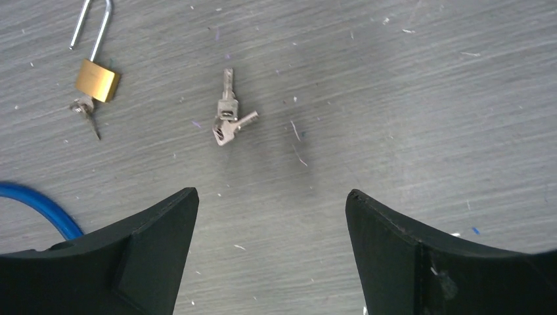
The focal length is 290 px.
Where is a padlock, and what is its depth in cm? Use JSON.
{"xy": [97, 80], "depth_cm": 22.6}
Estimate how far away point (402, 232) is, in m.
0.087
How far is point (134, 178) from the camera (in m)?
0.252
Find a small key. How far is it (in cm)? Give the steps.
Location: (226, 106)
Opposite edges: (227, 120), (230, 68)
Span in the image = sqrt((230 - 227)^2 + (120 - 68)^2) = 52 px
True span ≈ 4.1 cm
Distance from the camera = focal length * true span / span in the image = 290 * 4.1 / 52 = 22.9 cm
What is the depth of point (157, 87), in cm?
23.5
